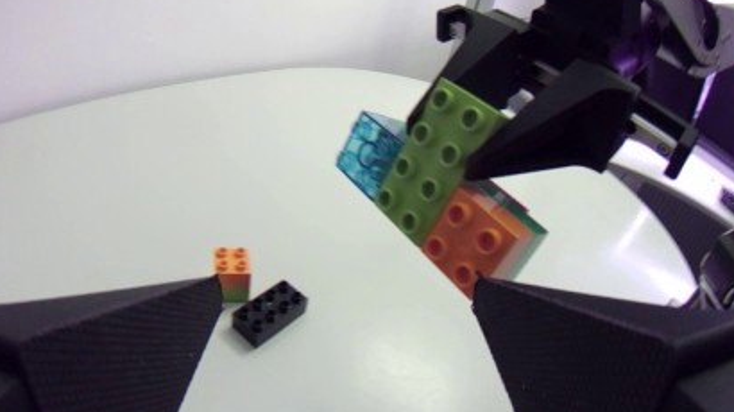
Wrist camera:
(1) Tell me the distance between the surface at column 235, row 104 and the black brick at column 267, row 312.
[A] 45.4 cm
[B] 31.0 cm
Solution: A
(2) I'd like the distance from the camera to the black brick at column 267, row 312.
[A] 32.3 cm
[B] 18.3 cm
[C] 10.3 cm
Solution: A
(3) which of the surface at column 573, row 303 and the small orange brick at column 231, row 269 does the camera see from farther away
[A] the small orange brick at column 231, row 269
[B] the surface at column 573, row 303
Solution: A
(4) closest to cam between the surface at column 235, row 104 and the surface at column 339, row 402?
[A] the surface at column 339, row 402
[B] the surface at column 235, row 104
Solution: A
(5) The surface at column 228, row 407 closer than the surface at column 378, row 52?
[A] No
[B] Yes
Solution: B
